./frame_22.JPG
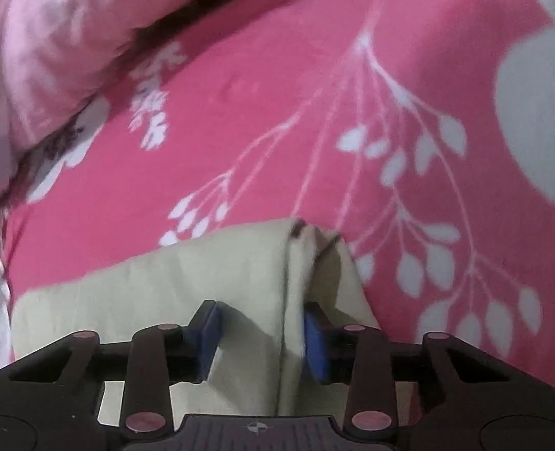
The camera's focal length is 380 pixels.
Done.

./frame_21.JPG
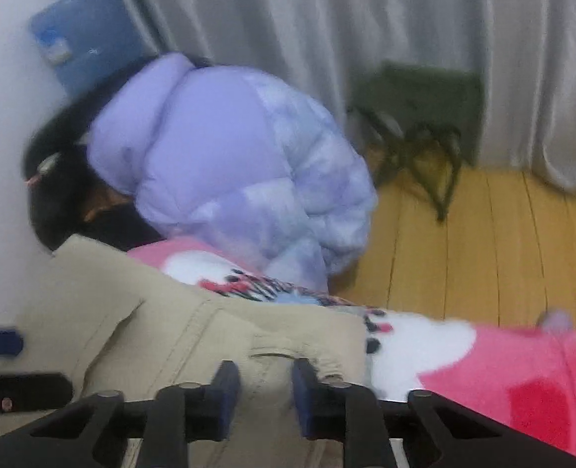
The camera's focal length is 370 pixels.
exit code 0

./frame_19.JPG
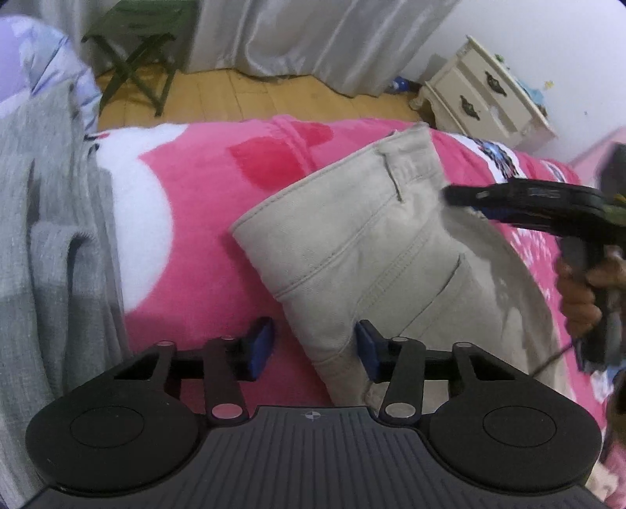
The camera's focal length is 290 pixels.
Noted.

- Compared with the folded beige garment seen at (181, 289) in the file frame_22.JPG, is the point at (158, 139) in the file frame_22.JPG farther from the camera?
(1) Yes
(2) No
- 1
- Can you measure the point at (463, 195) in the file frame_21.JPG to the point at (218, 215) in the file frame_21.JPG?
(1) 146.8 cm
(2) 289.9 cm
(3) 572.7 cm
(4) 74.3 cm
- 4
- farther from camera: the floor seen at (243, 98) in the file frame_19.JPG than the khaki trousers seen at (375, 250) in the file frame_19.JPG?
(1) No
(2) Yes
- 2
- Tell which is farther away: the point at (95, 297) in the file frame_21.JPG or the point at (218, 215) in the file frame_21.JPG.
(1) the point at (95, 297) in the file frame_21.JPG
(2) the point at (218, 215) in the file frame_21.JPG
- 2
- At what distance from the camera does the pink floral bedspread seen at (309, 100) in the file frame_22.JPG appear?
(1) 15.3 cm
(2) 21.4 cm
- 2
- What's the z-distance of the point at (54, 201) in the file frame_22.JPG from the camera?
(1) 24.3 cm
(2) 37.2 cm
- 2
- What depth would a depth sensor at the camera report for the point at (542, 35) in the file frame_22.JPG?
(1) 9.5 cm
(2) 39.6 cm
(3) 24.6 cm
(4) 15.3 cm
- 4
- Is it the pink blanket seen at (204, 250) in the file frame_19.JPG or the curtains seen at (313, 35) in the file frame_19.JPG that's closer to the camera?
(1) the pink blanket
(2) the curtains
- 1
